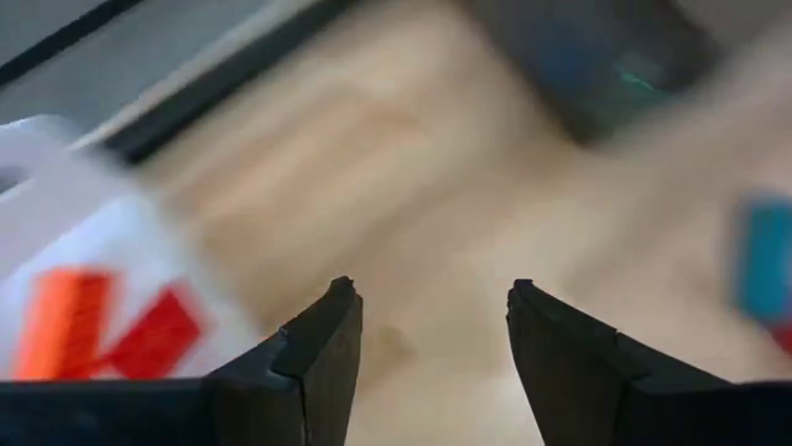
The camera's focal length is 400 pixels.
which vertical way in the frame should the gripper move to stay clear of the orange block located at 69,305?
up
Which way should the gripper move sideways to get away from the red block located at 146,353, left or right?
right
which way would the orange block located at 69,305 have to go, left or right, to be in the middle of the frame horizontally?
right
